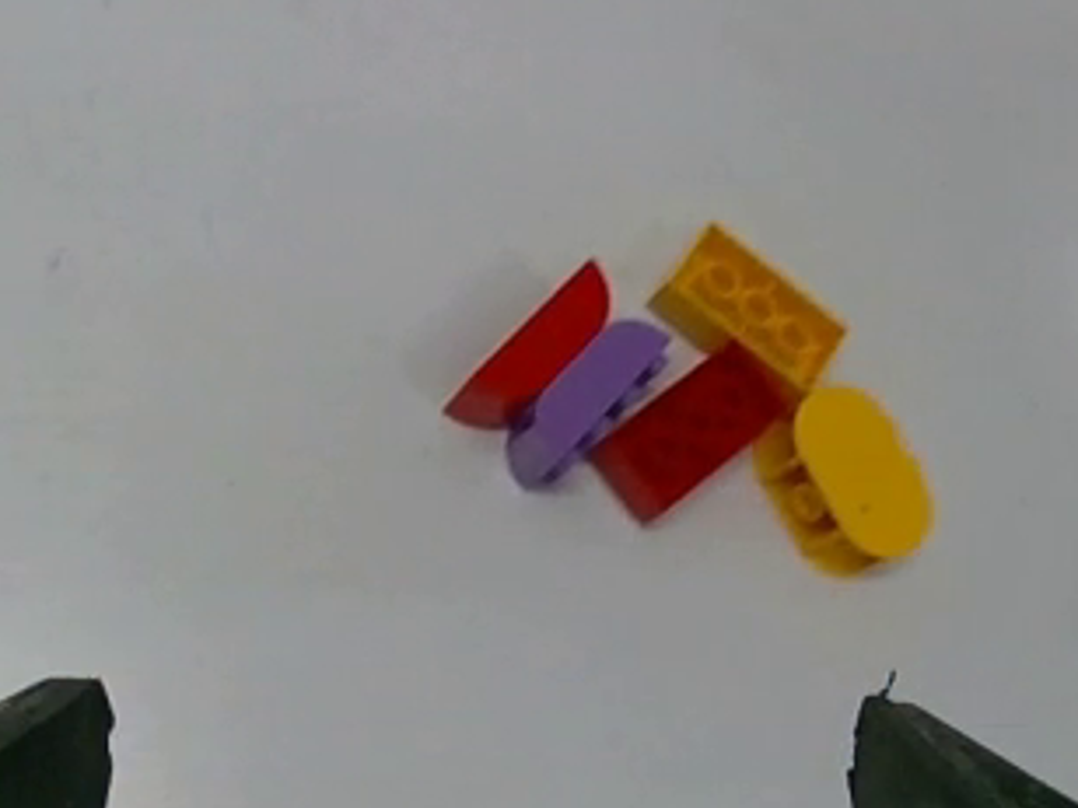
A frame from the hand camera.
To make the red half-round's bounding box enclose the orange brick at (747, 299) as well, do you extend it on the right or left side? Right
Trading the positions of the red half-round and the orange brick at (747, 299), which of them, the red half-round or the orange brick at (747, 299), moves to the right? The red half-round
